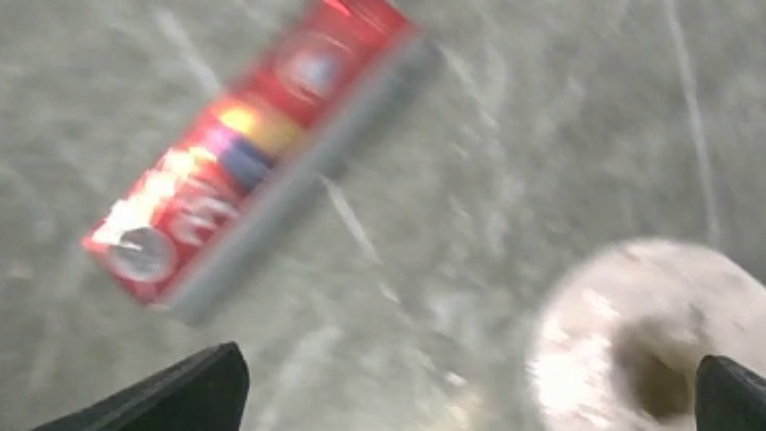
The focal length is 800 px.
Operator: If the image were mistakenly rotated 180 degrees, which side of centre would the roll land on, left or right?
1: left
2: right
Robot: 1
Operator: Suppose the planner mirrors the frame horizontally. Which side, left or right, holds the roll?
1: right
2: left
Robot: 2
